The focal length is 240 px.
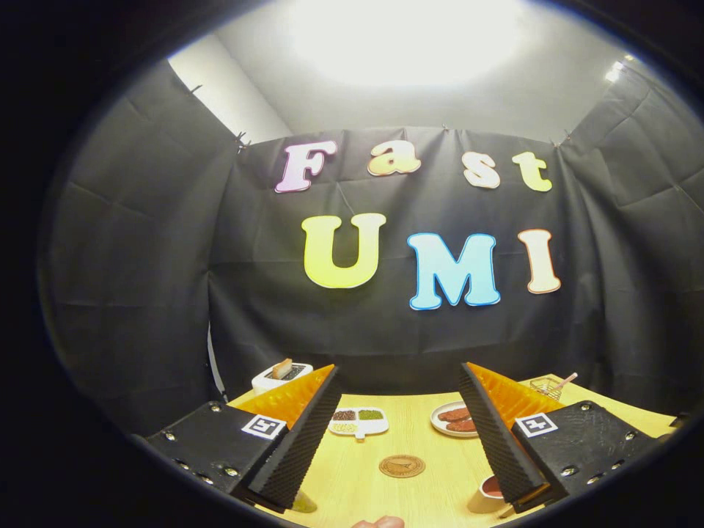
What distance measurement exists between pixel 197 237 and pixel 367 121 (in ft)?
6.689

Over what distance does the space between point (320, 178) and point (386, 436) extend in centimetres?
106.9

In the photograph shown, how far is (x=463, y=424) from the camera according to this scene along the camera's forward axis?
41.8cm

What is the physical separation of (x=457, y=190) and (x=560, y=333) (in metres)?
0.816

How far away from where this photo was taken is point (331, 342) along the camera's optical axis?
79.2 cm

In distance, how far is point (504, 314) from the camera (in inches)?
28.40

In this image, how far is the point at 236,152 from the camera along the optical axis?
111.0cm

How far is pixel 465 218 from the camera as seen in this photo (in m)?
0.836

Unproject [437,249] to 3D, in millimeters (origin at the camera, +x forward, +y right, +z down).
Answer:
(819, 303, -61)

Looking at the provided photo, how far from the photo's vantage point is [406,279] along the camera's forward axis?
2.650 ft

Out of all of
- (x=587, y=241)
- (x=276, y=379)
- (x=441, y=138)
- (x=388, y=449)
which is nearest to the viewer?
(x=388, y=449)

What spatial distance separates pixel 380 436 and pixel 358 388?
0.299 m

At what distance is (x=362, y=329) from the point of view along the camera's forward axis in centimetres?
78.8

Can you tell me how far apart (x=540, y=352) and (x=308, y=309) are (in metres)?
0.915

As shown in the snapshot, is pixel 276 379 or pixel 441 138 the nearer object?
pixel 276 379

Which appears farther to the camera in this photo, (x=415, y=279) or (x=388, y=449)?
(x=415, y=279)

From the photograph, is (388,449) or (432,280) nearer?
(388,449)

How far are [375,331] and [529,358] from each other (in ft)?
2.020

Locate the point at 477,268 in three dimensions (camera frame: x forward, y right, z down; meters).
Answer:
(0.779, 0.445, 0.017)

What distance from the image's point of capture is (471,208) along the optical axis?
0.842 meters

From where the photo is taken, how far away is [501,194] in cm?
83.8

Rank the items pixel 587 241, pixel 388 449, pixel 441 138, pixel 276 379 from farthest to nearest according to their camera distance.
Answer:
pixel 441 138
pixel 587 241
pixel 276 379
pixel 388 449

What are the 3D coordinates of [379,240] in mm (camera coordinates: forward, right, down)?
(858, 97, -96)
